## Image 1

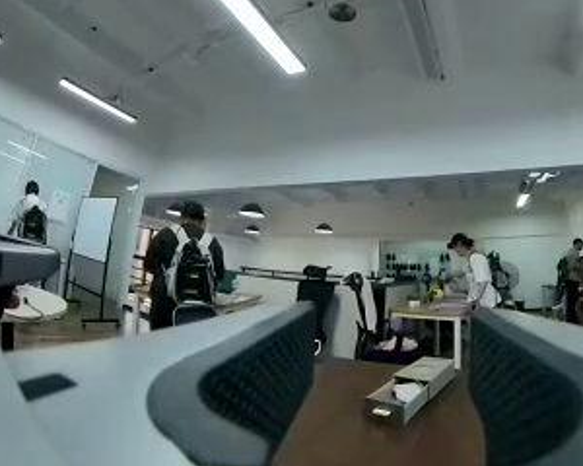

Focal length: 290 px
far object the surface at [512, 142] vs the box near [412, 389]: The surface at [512, 142]
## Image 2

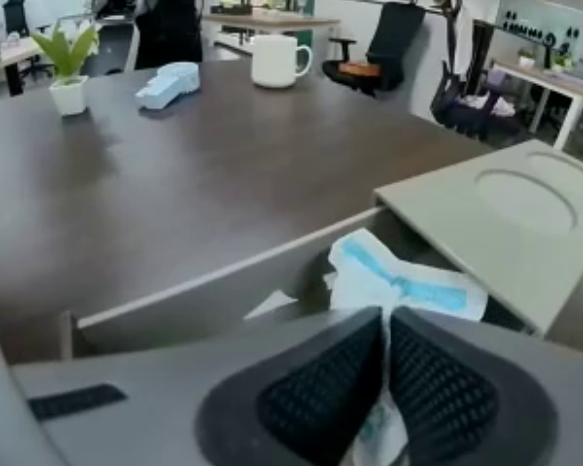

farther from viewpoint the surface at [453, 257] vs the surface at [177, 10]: The surface at [177, 10]
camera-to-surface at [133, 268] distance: 0.7 ft
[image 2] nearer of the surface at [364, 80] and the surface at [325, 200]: The surface at [325, 200]
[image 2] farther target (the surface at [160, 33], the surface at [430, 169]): The surface at [160, 33]
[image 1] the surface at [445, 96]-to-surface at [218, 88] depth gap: 5.9 ft
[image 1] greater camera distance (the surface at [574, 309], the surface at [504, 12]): The surface at [574, 309]
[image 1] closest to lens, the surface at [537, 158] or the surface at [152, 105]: The surface at [537, 158]
